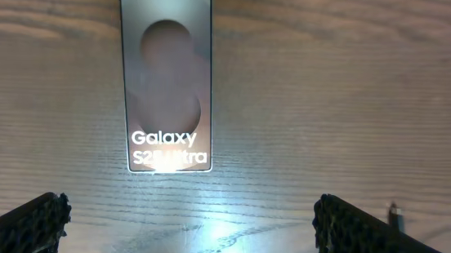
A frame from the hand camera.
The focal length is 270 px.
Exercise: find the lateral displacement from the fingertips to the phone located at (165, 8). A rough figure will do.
Left: 2 centimetres
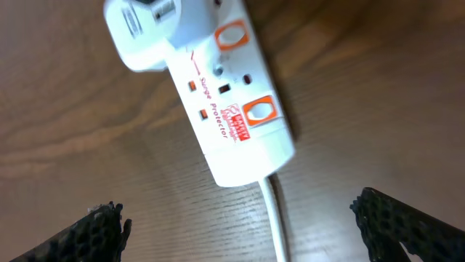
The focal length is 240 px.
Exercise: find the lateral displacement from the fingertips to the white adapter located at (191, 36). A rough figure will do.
Left: 2 centimetres
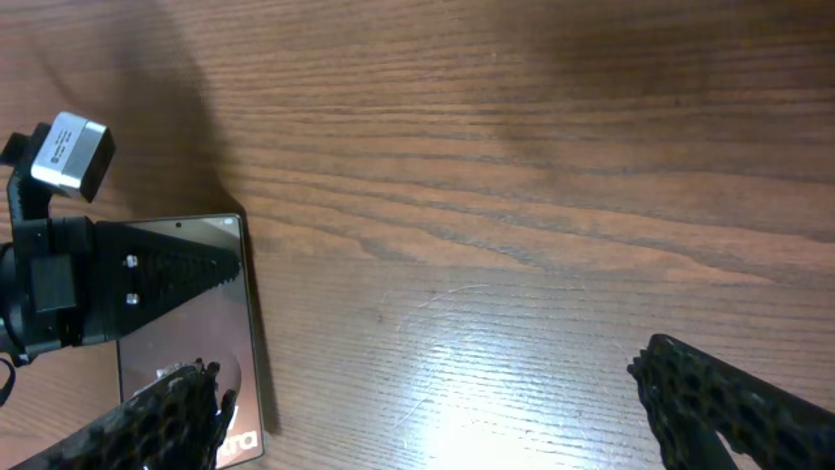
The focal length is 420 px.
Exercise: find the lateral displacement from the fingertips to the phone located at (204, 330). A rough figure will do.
Left: 14 centimetres
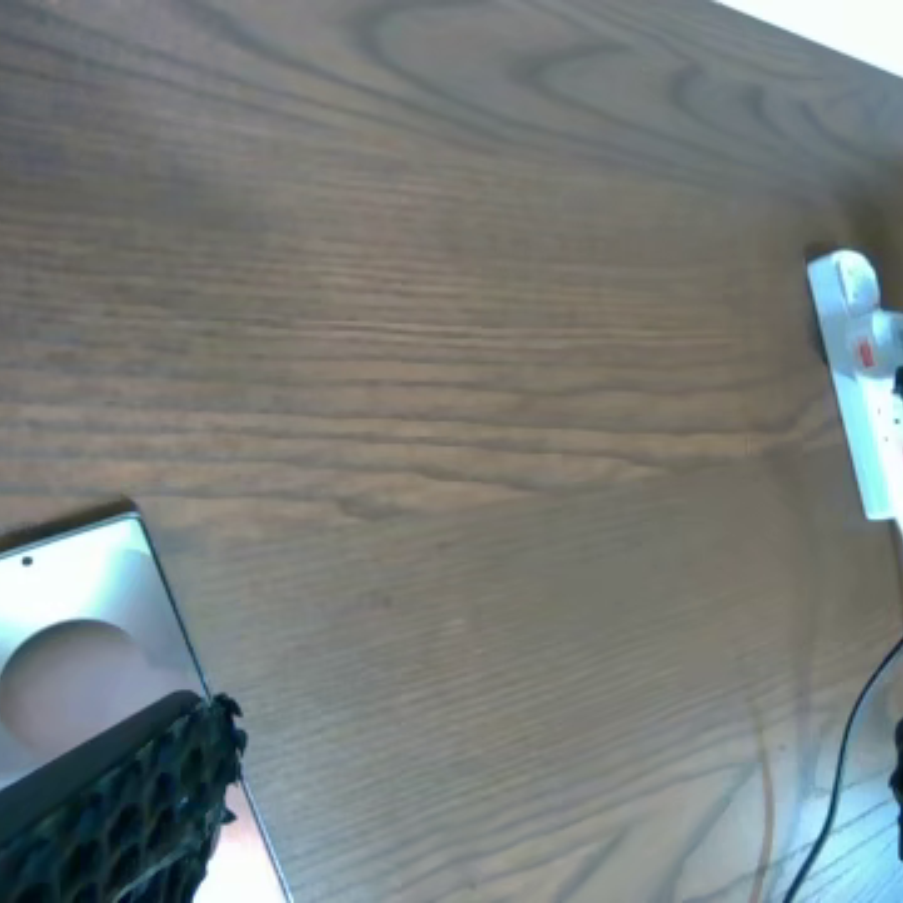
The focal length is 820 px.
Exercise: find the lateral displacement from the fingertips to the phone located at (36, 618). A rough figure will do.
Left: 18 centimetres
